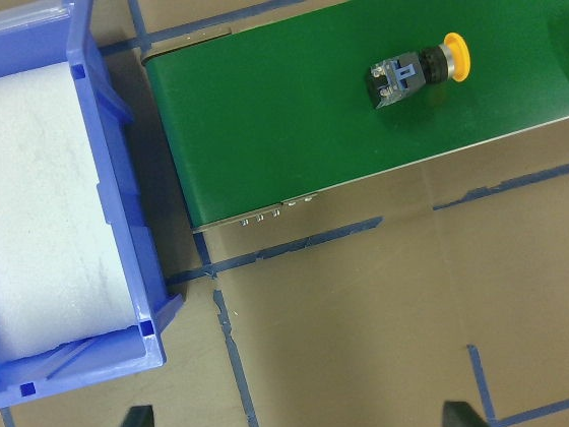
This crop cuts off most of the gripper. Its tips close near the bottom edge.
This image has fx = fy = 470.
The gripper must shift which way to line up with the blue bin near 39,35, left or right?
The blue bin near 39,35? left.
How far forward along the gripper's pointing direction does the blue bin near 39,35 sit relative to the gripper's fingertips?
0.266 m forward.
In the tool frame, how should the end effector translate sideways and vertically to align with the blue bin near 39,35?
The gripper should go 0.201 m left and 0.212 m up.
